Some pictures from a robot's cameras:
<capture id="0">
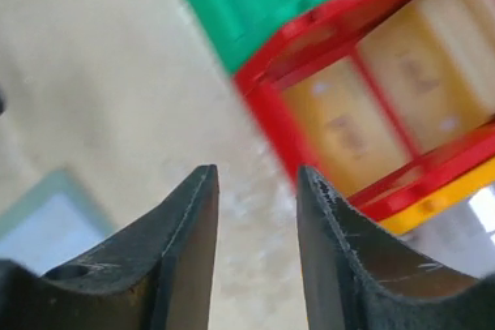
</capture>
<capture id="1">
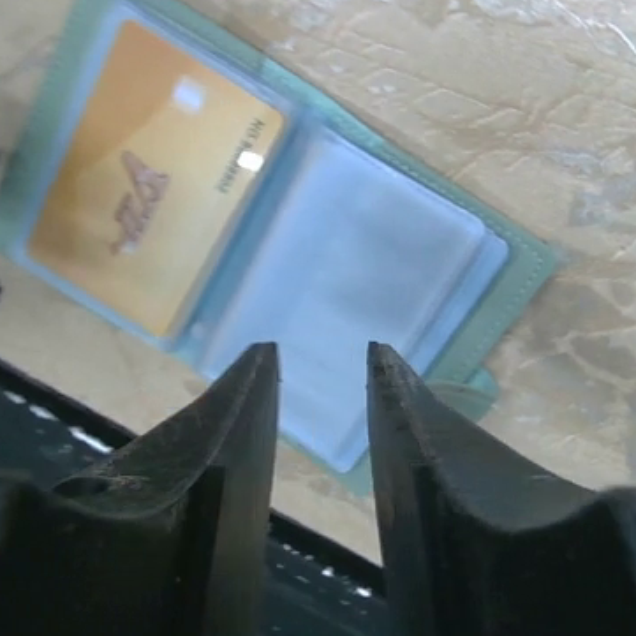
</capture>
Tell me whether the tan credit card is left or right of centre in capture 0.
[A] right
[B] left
[A]
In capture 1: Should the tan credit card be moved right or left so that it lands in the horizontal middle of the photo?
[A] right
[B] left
[A]
